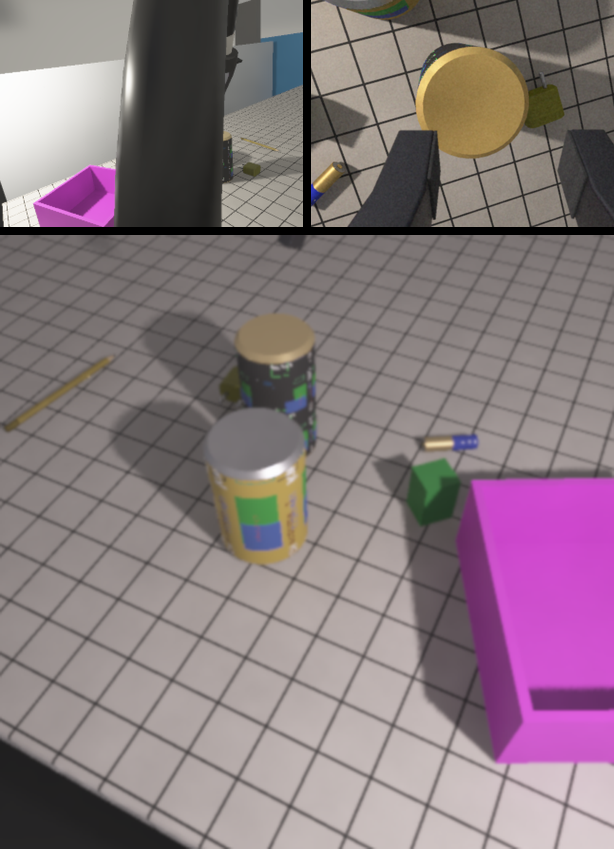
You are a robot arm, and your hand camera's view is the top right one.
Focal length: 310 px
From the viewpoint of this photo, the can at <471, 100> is 17.2 cm away.
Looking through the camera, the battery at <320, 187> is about 28.7 cm away.
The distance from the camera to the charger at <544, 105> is 28.2 cm.
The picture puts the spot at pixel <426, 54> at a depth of 28.2 cm.
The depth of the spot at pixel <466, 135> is 17.7 cm.
